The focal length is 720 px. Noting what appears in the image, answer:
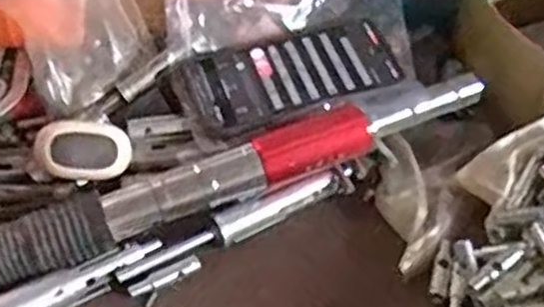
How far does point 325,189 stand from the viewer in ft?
1.789

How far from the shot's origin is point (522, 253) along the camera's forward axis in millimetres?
485

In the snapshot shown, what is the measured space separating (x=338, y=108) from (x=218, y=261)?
142mm

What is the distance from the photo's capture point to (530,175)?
52.1cm

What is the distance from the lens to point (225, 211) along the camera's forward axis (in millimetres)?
512

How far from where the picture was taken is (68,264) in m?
0.476

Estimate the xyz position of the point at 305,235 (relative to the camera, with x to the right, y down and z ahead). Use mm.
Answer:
(25, 60, 525)

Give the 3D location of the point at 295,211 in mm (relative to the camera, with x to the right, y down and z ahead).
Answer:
(18, 43, 539)

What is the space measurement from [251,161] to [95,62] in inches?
6.49

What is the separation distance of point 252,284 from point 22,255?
6.00 inches

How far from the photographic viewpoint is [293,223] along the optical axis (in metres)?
0.532

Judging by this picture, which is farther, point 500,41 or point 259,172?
point 500,41

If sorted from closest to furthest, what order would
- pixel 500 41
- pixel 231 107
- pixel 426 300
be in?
1. pixel 426 300
2. pixel 231 107
3. pixel 500 41

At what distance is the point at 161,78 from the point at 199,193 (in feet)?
0.370

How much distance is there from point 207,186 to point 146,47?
0.156m

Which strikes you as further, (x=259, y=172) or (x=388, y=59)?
(x=388, y=59)

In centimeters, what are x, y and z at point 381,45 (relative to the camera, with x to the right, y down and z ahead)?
(8.8, -8.6, 57.5)

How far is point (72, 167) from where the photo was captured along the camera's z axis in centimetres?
49.6

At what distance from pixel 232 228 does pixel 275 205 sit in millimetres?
39

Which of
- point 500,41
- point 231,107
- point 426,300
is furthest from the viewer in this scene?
point 500,41

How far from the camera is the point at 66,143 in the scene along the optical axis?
495 millimetres

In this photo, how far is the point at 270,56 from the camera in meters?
0.569

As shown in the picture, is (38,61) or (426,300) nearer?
(426,300)
